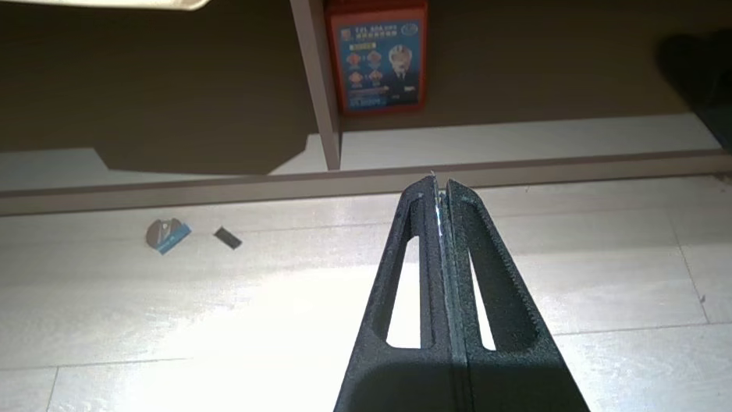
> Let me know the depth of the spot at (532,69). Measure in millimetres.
853 millimetres
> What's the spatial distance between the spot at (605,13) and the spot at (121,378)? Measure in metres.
0.995 metres
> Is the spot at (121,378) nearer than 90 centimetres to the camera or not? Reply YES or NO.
YES
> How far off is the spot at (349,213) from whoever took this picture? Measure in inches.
32.5 inches
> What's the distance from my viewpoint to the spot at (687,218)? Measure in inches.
30.7 inches
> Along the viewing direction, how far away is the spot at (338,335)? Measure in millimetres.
722 millimetres
